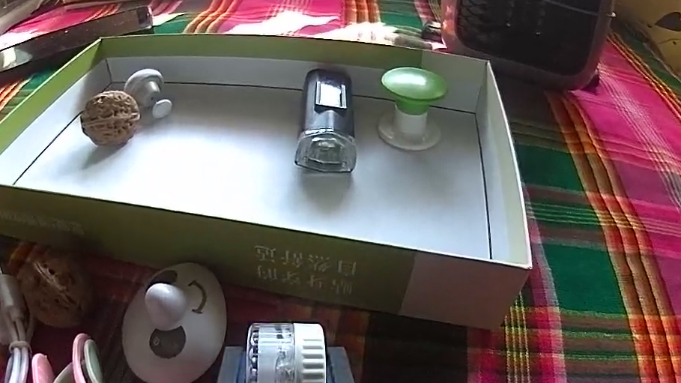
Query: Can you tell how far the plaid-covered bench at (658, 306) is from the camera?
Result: 15.1 cm
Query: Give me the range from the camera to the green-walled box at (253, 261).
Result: 15.4 cm
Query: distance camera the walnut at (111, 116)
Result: 22.1 cm
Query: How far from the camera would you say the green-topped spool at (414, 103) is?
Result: 20.0 cm
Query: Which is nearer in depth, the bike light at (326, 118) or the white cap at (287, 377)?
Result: the white cap
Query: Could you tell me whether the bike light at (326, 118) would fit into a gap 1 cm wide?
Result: no
